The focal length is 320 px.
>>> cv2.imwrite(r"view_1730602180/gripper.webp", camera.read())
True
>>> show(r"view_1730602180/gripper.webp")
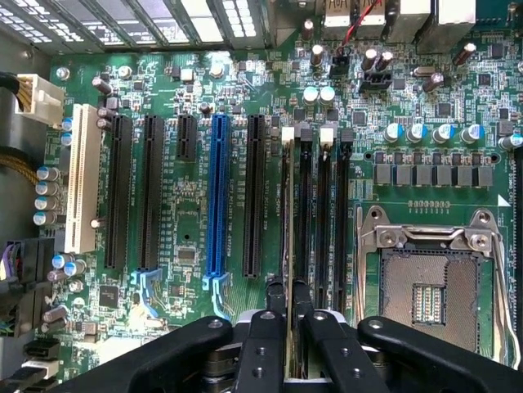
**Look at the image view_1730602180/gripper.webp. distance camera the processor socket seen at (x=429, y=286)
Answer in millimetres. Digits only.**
170

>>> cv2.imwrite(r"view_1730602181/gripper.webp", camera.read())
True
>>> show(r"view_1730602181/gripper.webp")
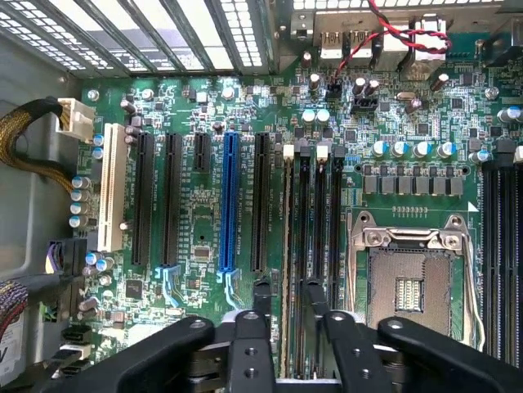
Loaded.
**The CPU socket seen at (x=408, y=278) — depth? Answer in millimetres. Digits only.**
200

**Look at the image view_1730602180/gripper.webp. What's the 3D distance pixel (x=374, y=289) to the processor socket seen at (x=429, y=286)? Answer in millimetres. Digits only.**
29

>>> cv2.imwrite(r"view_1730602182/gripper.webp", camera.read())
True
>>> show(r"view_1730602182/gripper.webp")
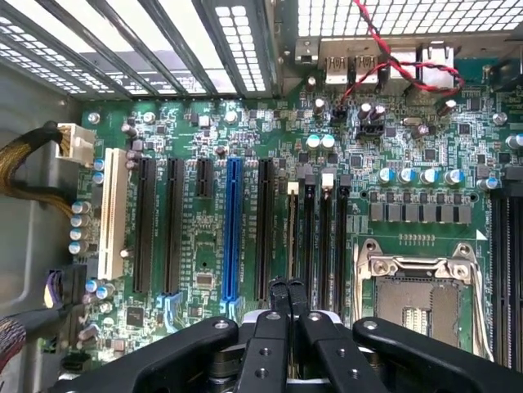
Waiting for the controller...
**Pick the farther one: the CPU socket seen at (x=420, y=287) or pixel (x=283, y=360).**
CPU socket seen at (x=420, y=287)

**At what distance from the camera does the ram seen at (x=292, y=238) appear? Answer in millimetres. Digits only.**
205

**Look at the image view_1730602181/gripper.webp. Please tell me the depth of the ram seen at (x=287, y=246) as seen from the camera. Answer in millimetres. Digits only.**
209

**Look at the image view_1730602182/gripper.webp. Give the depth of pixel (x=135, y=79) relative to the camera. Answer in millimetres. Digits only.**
195

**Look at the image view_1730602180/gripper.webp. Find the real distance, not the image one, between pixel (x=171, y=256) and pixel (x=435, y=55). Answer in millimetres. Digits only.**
189

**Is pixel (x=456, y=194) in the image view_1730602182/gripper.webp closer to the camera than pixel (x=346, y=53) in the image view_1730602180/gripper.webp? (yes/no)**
no

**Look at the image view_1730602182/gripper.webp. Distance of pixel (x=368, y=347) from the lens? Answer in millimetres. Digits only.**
97

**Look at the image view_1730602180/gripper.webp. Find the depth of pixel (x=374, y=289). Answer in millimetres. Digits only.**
174

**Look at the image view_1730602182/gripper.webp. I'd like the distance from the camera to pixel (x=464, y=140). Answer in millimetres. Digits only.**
200

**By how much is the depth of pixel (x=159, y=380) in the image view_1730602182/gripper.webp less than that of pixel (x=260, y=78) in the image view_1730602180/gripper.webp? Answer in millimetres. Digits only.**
108

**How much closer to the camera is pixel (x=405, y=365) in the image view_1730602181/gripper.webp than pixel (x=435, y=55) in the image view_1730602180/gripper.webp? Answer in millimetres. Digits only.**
87

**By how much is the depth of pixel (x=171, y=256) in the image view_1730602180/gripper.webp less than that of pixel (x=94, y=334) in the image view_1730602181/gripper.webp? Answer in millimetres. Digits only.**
34

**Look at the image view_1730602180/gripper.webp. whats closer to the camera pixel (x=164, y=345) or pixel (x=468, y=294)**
pixel (x=164, y=345)

